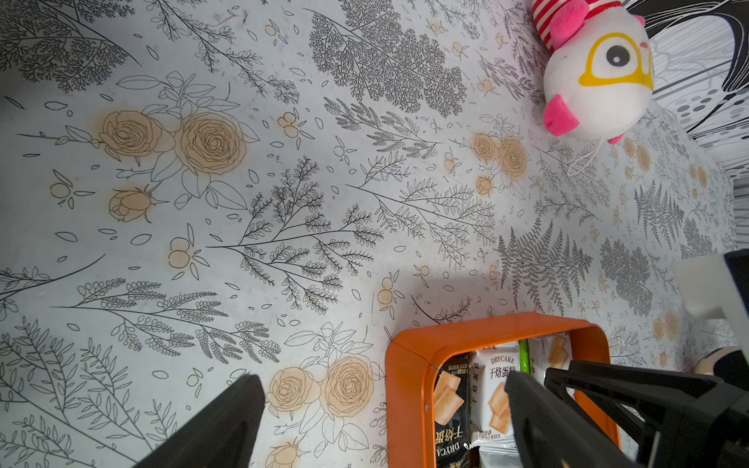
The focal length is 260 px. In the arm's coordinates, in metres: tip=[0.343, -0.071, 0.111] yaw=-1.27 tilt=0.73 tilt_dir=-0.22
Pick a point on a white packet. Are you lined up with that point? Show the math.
White packet: at (495, 359)
Spot straight below the gripper: (320, 332)
Gap right in the picture ≈ 0.129 m
Gap up in the picture ≈ -0.023 m
Picture right, in the arm's axes = (cos(yaw), sin(yaw)) = (cos(-1.27), sin(-1.27)) = (0.296, -0.955)
Picture up, in the arm's axes = (-sin(yaw), cos(yaw)) = (0.955, 0.296)
Move = gap right × picture right + gap up × picture up = 0.129 × (0.296, -0.955) + (-0.023) × (0.955, 0.296) = (0.016, -0.130) m
Goal = tip + move = (0.343, -0.071) + (0.016, -0.130) = (0.359, -0.201) m
Distance to move = √(0.016² + (-0.130)²) = 0.131 m
Lined up (within 0.02 m)? 0.131 ≥ 0.02, so no
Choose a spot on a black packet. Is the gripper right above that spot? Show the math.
Black packet: at (451, 436)
Spot straight below the gripper: (320, 332)
Gap right in the picture ≈ 0.085 m
Gap up in the picture ≈ -0.066 m
Picture right, in the arm's axes = (cos(yaw), sin(yaw)) = (cos(-1.27), sin(-1.27)) = (0.296, -0.955)
Picture up, in the arm's axes = (-sin(yaw), cos(yaw)) = (0.955, 0.296)
Move = gap right × picture right + gap up × picture up = 0.085 × (0.296, -0.955) + (-0.066) × (0.955, 0.296) = (-0.038, -0.101) m
Goal = tip + move = (0.343, -0.071) + (-0.038, -0.101) = (0.305, -0.172) m
Distance to move = √((-0.038)² + (-0.101)²) = 0.108 m
Lined up (within 0.02 m)? 0.108 ≥ 0.02, so no
